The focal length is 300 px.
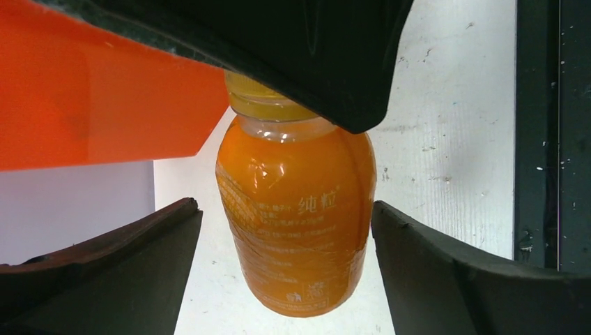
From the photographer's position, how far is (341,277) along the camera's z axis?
12.1 centimetres

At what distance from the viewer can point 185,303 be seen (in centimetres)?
66.1

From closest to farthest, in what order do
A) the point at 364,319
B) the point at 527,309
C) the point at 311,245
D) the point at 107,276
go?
the point at 527,309 < the point at 107,276 < the point at 311,245 < the point at 364,319

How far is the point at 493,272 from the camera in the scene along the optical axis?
6.3cm

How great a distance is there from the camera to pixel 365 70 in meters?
0.08

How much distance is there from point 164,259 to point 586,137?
1.085 feet

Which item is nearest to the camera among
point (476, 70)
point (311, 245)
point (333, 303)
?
point (311, 245)

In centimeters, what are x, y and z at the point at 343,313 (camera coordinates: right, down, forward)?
(6.9, 19.5, 41.1)

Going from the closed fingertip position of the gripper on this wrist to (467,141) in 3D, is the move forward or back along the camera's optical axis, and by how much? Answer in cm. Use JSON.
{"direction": "forward", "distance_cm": 15.9}

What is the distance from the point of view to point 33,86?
0.32 meters

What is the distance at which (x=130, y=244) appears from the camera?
3.43 inches

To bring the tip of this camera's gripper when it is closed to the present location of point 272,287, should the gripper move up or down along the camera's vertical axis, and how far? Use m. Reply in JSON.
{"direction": "down", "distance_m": 0.030}

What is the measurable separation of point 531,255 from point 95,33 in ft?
1.62

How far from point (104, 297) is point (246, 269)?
0.06 metres

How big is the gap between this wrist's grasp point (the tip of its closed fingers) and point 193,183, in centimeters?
50.6

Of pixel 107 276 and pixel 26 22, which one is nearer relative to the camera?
pixel 107 276

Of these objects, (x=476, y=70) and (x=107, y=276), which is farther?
(x=476, y=70)

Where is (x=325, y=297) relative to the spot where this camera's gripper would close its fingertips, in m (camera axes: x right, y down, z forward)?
(0.018, 0.036, -0.023)

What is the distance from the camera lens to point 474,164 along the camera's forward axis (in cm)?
30.5

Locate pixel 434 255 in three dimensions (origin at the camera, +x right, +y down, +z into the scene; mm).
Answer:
(38, 23, 81)

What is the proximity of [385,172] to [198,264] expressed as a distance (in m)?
0.44

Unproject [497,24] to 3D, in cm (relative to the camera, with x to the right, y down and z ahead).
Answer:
(19.6, -14.1, 28.6)

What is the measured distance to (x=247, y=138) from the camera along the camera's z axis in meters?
0.10

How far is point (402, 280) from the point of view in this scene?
105 millimetres

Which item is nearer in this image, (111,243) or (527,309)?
(527,309)

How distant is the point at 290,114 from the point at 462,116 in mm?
286

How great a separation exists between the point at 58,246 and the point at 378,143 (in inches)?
24.79
